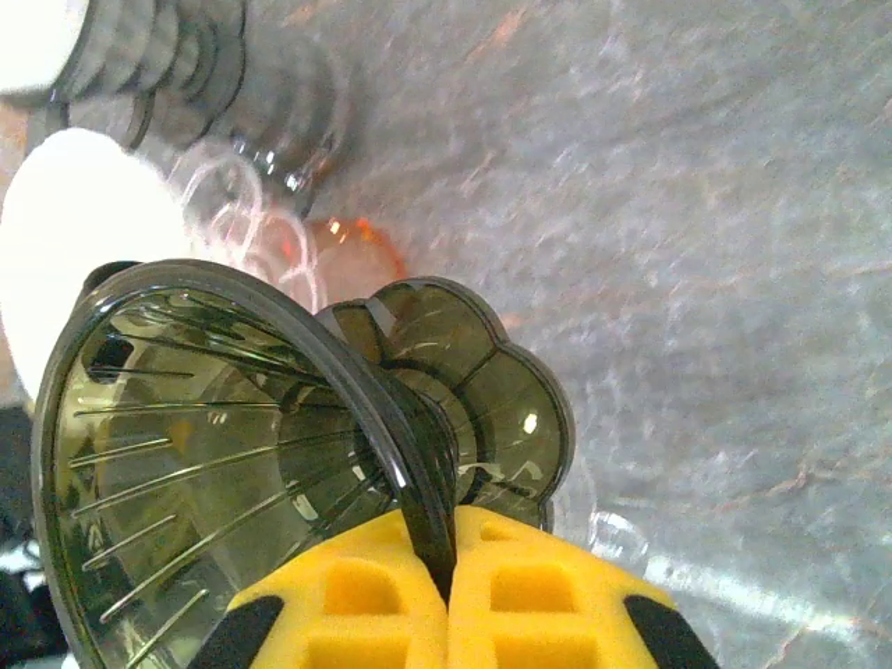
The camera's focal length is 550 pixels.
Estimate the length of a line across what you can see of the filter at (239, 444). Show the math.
Real span ≈ 11.3 cm
Edges: (35, 499), (539, 364)
Apparent span = √((539 - 35)² + (499 - 364)²) = 522 px
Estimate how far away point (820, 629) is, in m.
0.24
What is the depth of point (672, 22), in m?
0.27
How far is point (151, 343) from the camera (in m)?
0.12
